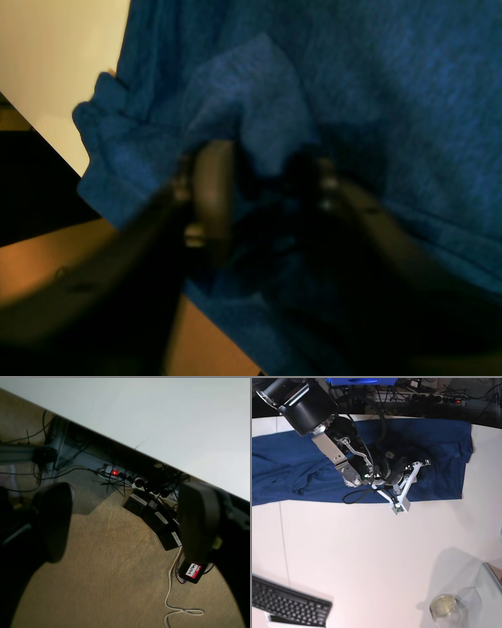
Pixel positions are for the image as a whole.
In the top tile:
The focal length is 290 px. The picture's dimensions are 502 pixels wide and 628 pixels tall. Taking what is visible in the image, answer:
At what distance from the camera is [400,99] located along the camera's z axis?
0.348 ft

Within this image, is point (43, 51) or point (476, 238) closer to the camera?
point (476, 238)

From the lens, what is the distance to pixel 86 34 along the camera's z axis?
8.39 inches

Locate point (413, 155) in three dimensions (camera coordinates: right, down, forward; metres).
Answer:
(0.058, -0.012, 0.101)

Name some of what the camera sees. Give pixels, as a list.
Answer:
- t-shirt (261, 119)

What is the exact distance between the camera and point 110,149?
0.172 meters

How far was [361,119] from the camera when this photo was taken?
0.102 meters

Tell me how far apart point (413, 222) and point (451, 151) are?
0.030 meters

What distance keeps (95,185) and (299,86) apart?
0.521 feet

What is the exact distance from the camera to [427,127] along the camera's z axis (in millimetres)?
103

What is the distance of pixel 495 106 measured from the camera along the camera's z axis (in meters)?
0.093

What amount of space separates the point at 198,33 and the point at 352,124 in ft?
0.297

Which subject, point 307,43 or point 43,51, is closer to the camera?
point 307,43

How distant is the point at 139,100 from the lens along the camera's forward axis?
0.549ft

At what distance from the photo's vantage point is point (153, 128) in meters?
0.164

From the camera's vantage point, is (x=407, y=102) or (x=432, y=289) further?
(x=407, y=102)

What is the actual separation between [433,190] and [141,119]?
5.96 inches

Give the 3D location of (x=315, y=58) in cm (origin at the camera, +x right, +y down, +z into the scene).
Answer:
(2.4, -4.8, 10.6)
